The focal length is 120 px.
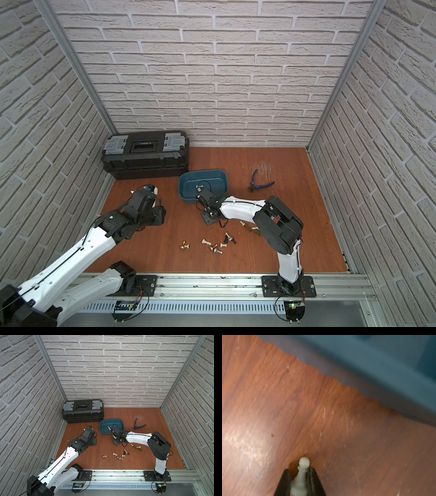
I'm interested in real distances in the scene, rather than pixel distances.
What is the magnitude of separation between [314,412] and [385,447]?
66mm

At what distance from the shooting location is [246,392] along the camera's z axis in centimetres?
8.1

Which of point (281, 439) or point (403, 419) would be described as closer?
point (281, 439)

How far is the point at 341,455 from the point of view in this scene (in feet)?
0.35

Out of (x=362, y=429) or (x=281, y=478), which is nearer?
(x=281, y=478)

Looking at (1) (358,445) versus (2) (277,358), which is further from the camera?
(1) (358,445)

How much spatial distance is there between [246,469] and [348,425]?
3.63 inches

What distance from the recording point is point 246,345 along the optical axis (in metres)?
0.08

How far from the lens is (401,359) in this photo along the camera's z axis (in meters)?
0.10

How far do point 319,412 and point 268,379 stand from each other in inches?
1.89

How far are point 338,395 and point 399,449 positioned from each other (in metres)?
0.07

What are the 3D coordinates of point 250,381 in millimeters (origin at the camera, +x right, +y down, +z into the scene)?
(-62, -25, 81)

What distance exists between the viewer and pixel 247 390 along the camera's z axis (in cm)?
8.1

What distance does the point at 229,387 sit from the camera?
0.08m

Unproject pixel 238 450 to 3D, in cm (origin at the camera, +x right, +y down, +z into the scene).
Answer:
(-7.5, 2.8, 8.4)

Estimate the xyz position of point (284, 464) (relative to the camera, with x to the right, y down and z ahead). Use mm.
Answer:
(-37, 38, 95)

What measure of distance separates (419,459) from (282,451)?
0.12 meters

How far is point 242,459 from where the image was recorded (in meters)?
0.09

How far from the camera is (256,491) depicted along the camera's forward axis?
91 mm

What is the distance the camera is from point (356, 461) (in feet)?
0.36

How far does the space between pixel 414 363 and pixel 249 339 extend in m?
0.13
